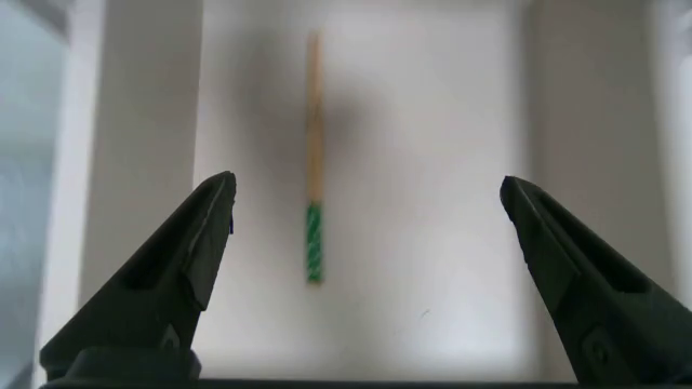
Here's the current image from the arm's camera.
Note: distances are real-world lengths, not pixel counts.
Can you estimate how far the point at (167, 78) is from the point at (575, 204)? 0.298 m
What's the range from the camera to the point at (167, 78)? 0.260 m
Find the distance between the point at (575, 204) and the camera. 0.229 m
